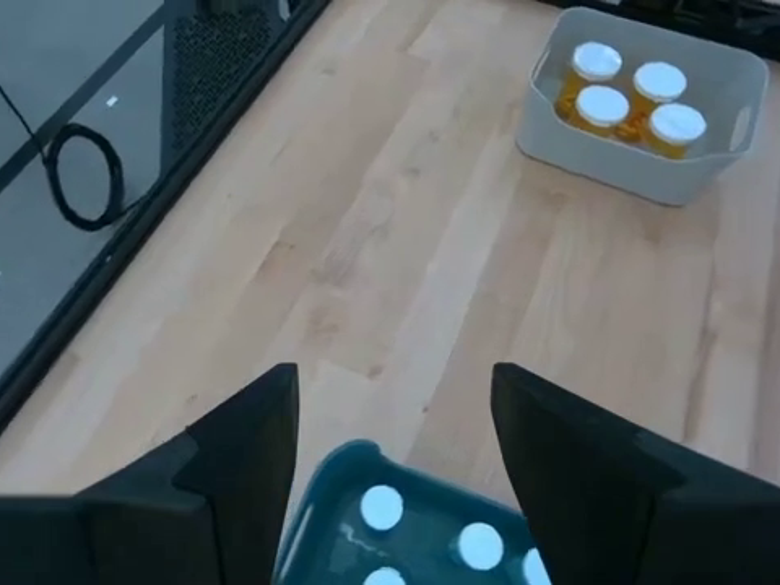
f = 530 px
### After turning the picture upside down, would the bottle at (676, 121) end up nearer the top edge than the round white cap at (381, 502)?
no

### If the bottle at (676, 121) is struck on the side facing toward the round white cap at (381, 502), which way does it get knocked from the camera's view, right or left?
right

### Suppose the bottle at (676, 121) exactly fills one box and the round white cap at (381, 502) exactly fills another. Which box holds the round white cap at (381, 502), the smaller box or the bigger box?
the smaller box

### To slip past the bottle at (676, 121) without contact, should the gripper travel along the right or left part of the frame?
left

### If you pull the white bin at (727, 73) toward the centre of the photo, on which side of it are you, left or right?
left

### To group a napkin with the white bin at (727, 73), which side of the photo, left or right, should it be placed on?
right

